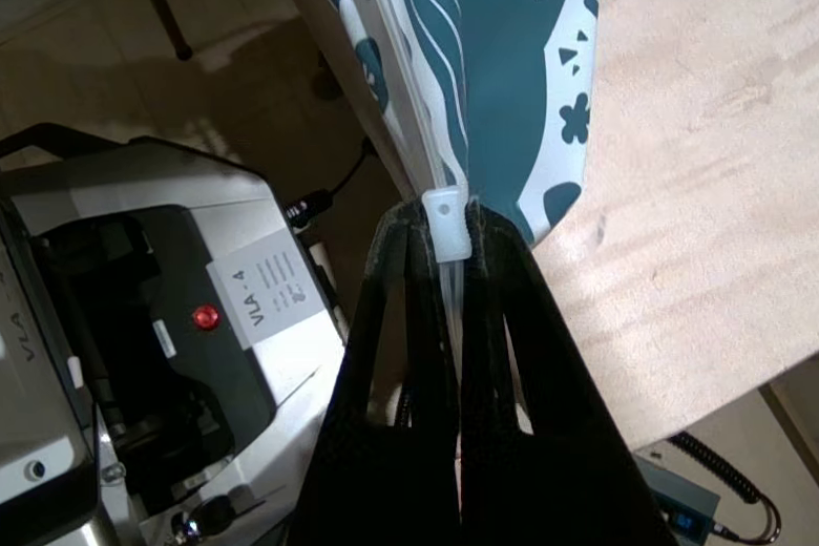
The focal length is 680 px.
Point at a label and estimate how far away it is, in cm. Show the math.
Location: (261, 276)
Endpoints: (244, 246), (285, 329)
Size in pixels = sqrt((285 - 244)**2 + (329 - 246)**2) = 93 px
Actual size ~ 10.1 cm
Depth = focal length * actual size / size in pixels = 680 * 10.1 / 93 = 73.8 cm
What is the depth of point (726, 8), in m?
0.242
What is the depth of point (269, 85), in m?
1.042
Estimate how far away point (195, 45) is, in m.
1.052
